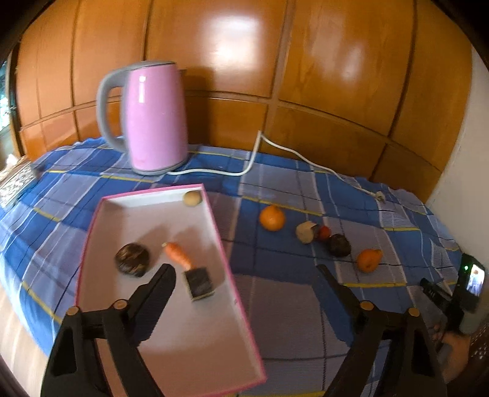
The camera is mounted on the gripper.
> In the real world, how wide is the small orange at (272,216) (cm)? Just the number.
3.9
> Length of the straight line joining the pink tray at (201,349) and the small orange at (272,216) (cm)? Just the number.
21.0
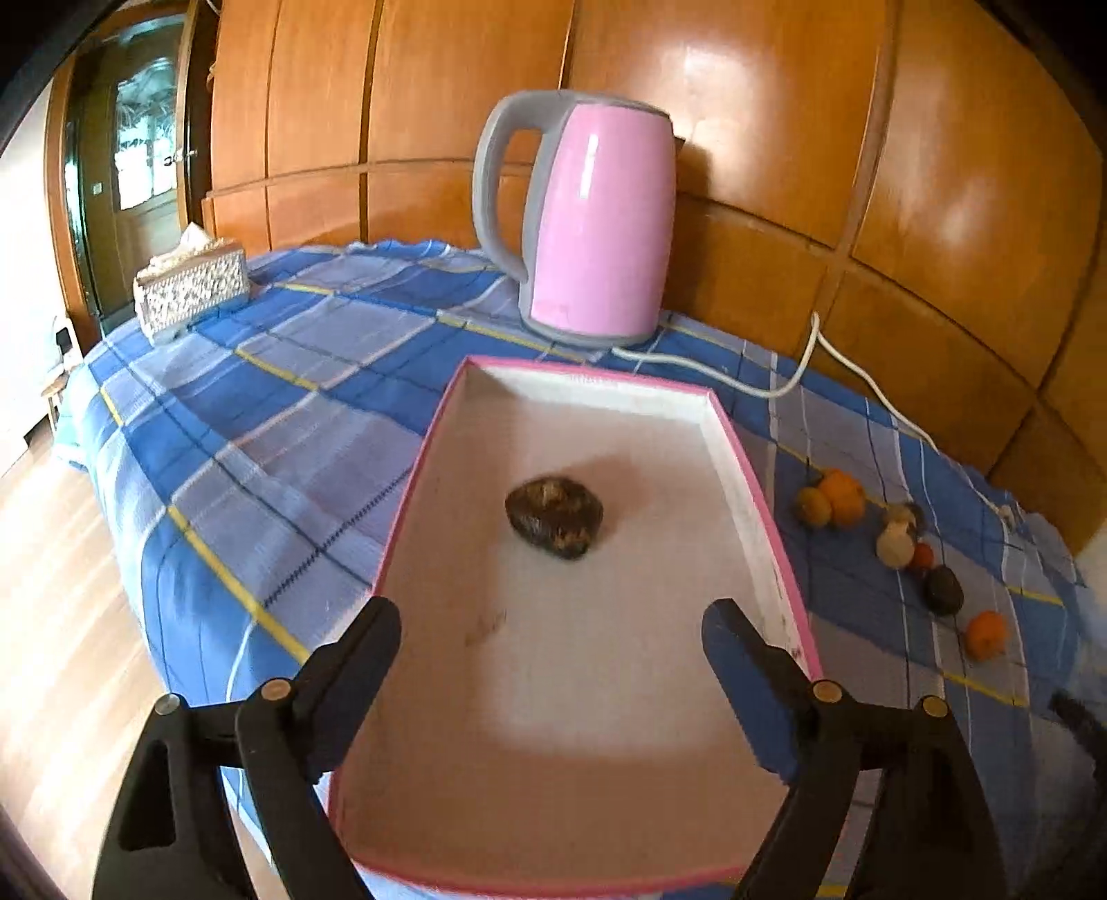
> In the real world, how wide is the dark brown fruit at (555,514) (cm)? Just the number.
4.9
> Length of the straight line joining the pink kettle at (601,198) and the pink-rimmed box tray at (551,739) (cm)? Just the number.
37.3
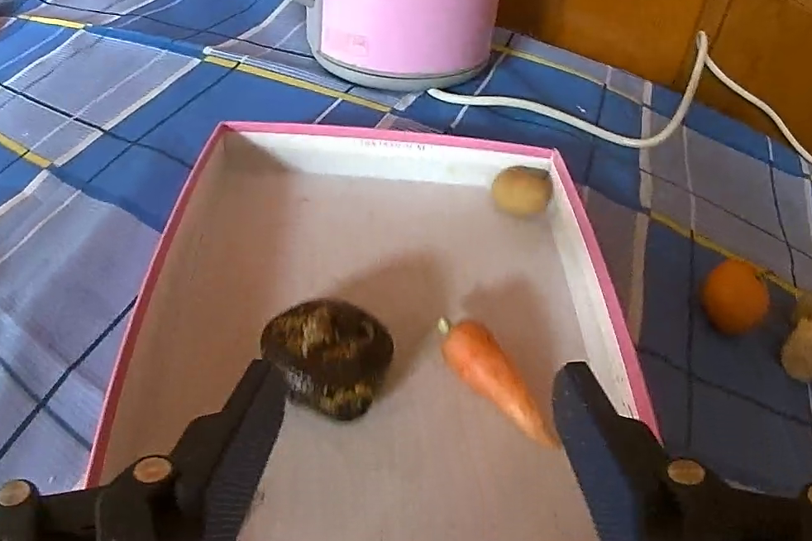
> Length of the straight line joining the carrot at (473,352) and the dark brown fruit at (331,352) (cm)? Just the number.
5.4
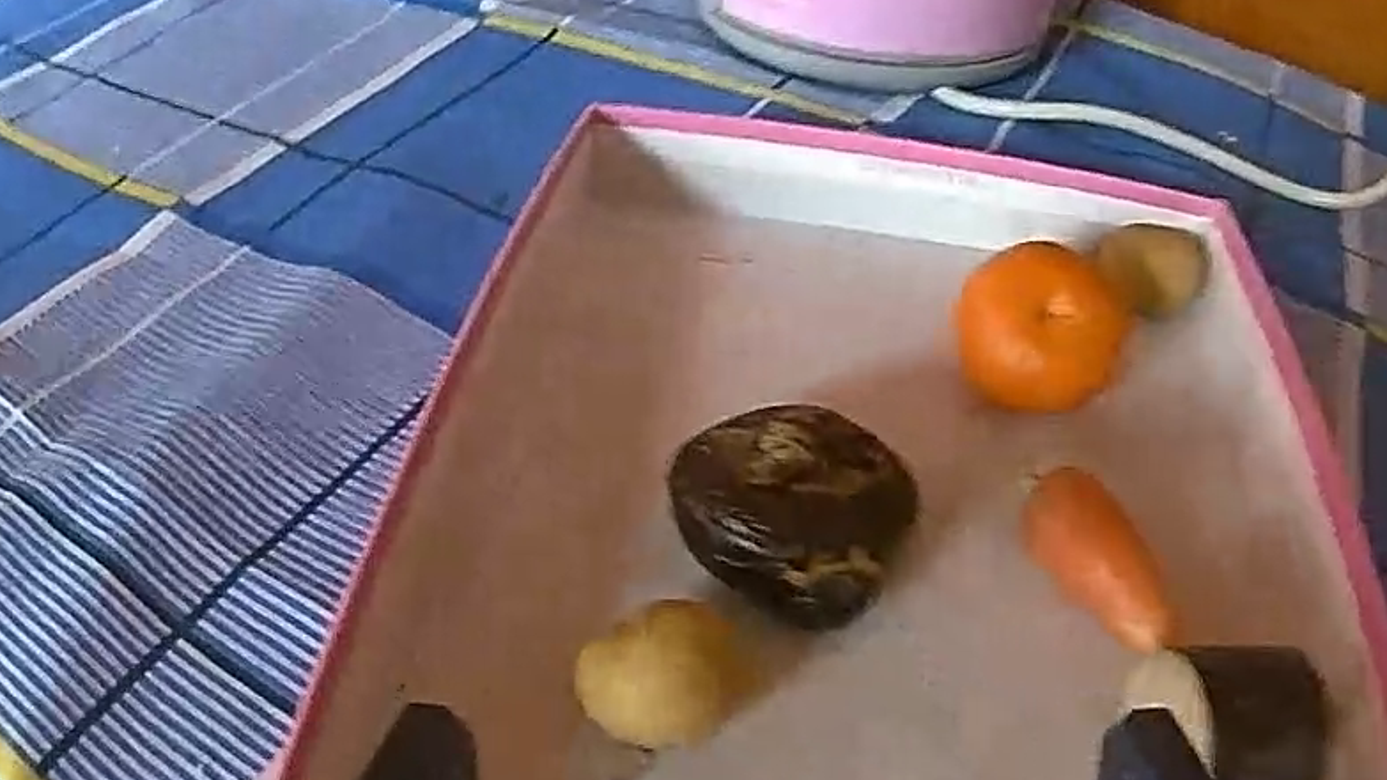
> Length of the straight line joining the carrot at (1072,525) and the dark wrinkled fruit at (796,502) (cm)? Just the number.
5.8
